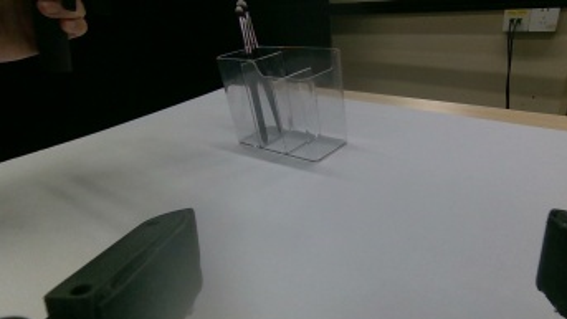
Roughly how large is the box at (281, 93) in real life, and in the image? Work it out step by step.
True size ≈ 12.2 cm
Endpoints: (278, 47), (287, 154)
Apparent size = sqrt((287 - 278)^2 + (154 - 47)^2) = 107 px
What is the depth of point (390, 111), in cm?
47.1
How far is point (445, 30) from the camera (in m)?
1.405
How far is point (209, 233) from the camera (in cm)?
28.3
